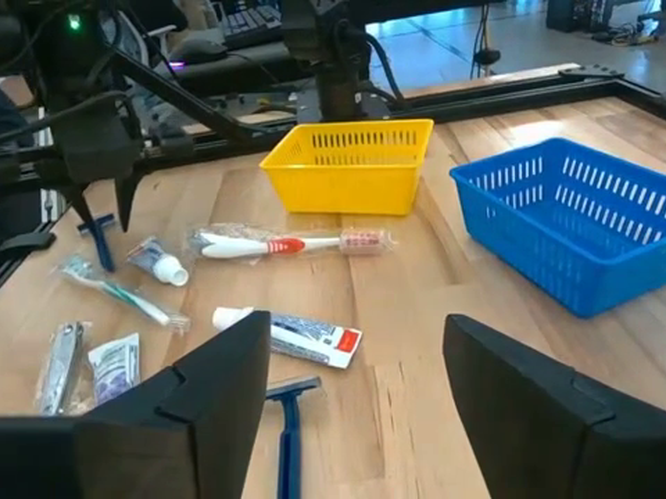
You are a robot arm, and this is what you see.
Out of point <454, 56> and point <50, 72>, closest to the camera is point <50, 72>.
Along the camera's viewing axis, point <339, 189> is 42.1cm out.
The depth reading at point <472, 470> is 22.1cm.
